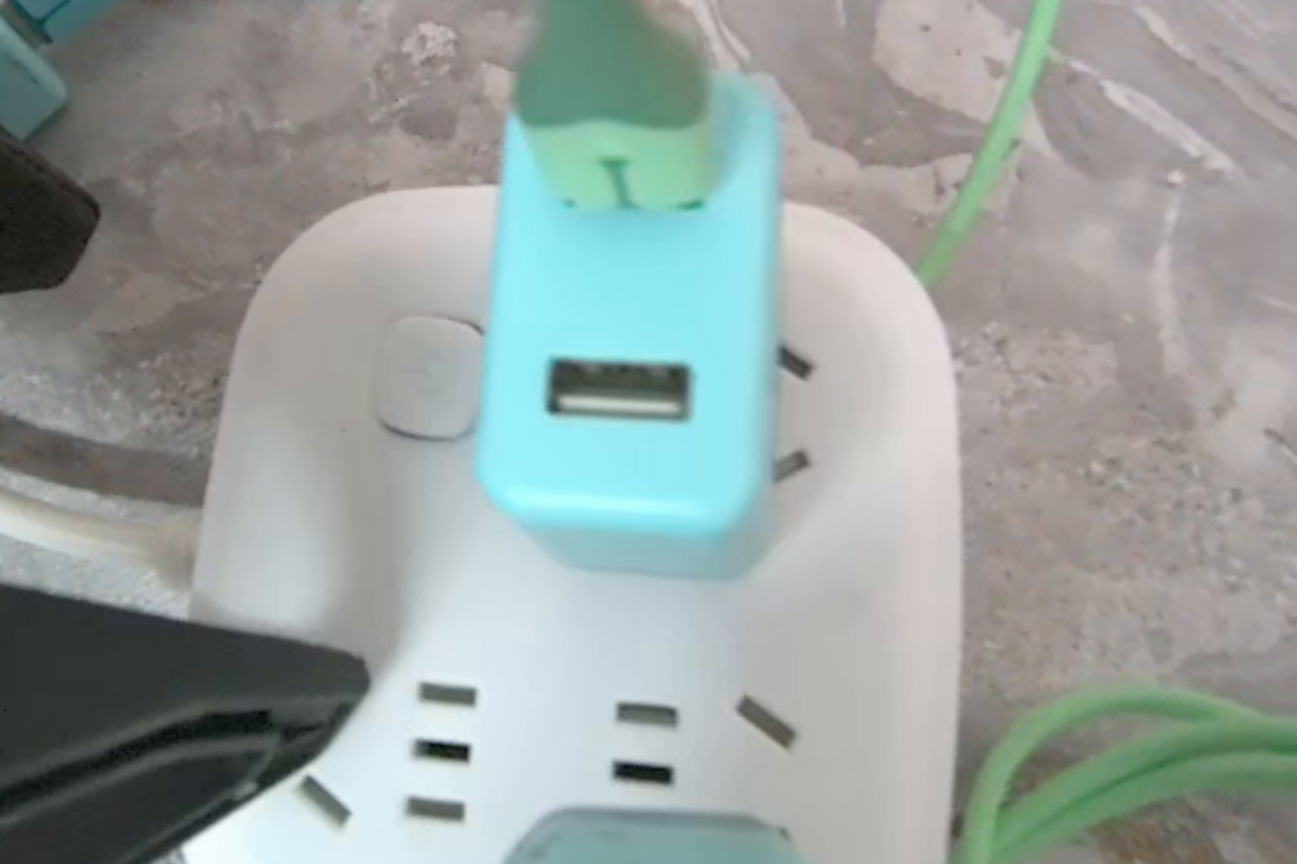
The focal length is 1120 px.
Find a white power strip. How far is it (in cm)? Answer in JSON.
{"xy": [765, 695], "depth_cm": 13.4}
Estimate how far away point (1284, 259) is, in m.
0.171
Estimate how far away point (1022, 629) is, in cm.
16.4
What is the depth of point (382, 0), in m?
0.196
